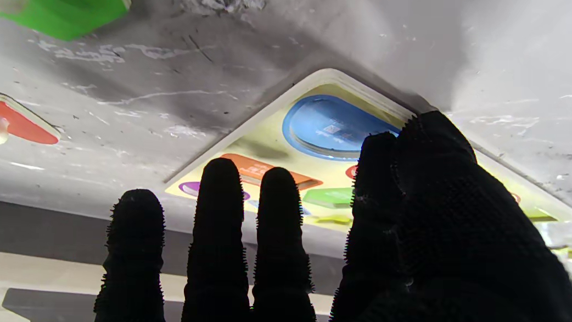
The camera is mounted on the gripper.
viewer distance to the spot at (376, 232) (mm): 99
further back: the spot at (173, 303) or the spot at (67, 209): spot at (173, 303)
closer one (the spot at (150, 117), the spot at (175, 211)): spot at (150, 117)
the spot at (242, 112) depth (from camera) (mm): 116
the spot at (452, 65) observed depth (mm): 83
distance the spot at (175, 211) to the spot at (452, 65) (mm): 303
